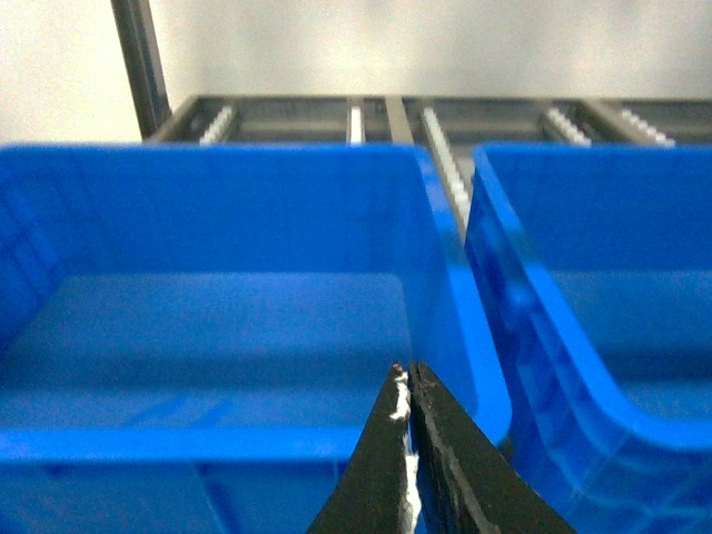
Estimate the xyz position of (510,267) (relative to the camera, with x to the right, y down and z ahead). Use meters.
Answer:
(0.102, -0.009, 0.317)

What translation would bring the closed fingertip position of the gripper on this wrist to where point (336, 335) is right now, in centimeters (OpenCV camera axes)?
(-3.9, 3.5, 36.9)

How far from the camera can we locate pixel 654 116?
1062 mm

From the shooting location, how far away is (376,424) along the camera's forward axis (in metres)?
0.078

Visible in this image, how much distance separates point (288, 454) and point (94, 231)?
0.422 metres

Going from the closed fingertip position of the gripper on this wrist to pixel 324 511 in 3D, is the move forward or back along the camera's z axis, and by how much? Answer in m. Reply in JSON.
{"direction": "back", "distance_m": 0.037}

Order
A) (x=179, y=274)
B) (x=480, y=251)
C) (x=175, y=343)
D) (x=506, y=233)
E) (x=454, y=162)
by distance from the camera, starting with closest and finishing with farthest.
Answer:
(x=506, y=233) → (x=480, y=251) → (x=175, y=343) → (x=179, y=274) → (x=454, y=162)

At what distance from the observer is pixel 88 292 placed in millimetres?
510

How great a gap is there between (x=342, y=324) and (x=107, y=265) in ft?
0.937

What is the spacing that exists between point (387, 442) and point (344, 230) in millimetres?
431

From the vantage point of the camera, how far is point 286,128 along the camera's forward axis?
1030mm

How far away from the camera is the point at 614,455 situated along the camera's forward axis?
0.218 metres

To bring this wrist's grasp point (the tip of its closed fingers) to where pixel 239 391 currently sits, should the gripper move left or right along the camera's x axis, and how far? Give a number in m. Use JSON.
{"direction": "left", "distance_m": 0.126}

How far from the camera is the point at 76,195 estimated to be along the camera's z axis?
1.522ft

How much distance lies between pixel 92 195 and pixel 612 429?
497 millimetres

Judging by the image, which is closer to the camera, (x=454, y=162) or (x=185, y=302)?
(x=185, y=302)

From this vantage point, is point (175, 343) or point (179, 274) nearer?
point (175, 343)

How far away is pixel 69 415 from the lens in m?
0.400

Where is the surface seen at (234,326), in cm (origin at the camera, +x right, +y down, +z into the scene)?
(-13.9, 4.9, 48.0)

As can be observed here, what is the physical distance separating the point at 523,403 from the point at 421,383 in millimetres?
246

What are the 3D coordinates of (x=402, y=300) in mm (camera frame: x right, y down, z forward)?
(41, 23, 503)

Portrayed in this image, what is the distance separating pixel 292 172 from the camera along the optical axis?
452 mm

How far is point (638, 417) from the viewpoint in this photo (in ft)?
0.677

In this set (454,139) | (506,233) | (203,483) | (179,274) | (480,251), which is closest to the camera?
(203,483)

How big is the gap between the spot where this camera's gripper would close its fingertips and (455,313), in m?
0.178

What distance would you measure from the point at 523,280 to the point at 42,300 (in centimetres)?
49.7

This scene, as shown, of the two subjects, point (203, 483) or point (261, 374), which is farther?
point (261, 374)
